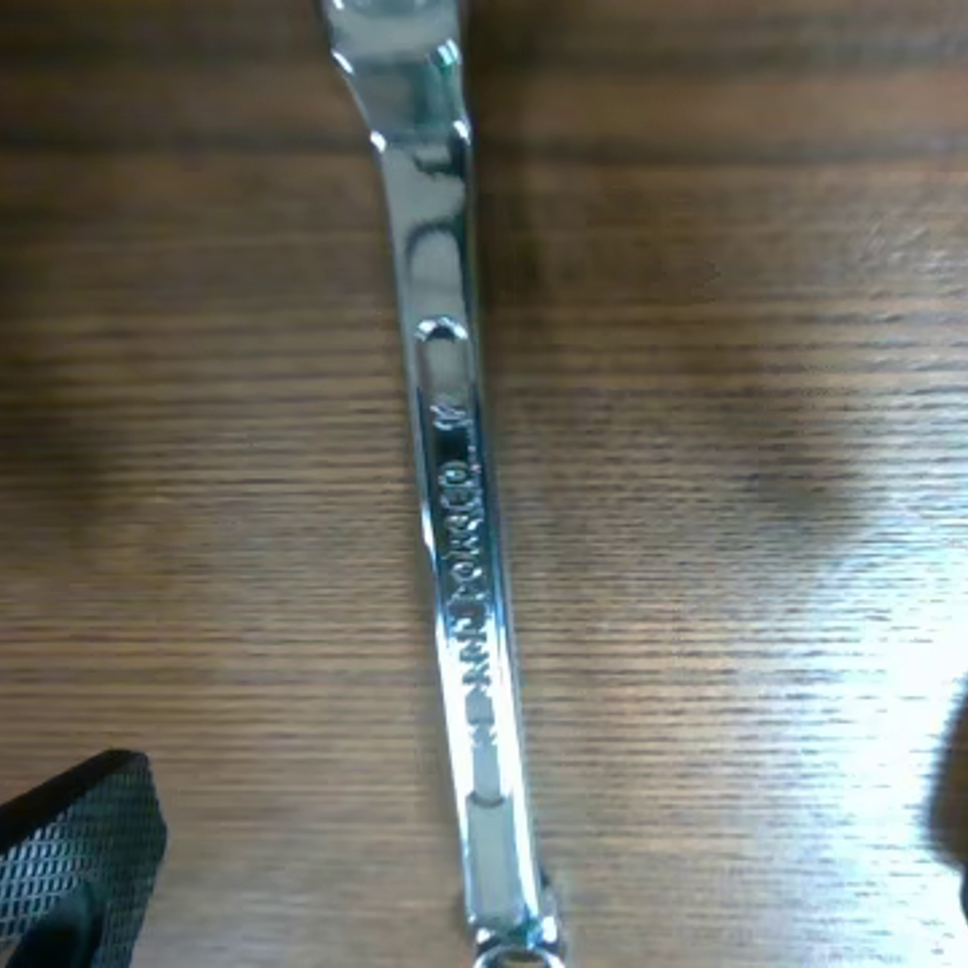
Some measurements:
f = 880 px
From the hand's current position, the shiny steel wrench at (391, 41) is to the left.
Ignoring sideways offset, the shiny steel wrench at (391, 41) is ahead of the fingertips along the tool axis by 0.034 metres.
